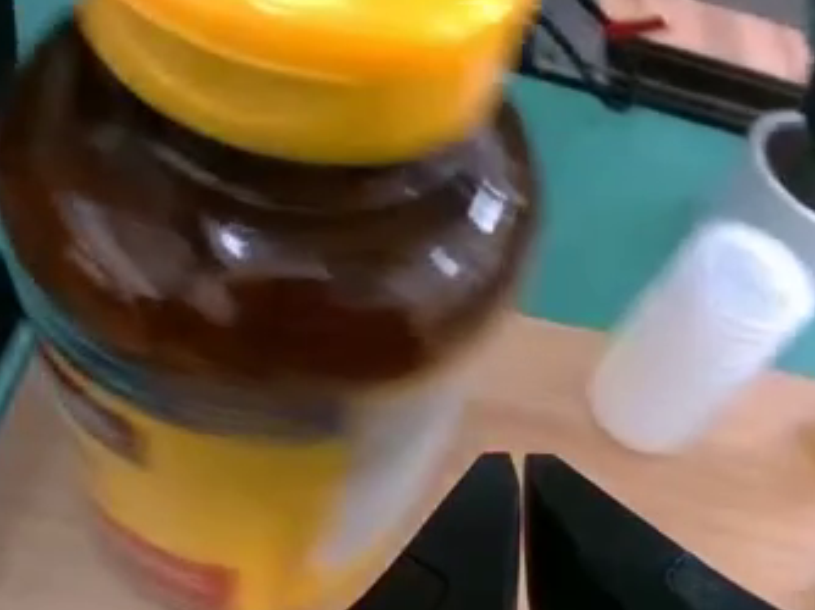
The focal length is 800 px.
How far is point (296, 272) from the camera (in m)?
0.093
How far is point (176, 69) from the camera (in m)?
0.080
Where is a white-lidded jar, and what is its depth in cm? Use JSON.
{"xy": [725, 303], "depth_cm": 17.1}
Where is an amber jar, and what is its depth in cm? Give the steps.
Position in the image: (272, 264)
Edges: (15, 273), (520, 273)
Apparent size = 520 − 15 = 505 px
Real size ≈ 6.3 cm
Distance from the camera = focal length × real size ÷ apparent size = 800 × 6.3 ÷ 505 = 10.0 cm
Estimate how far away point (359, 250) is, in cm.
9.5
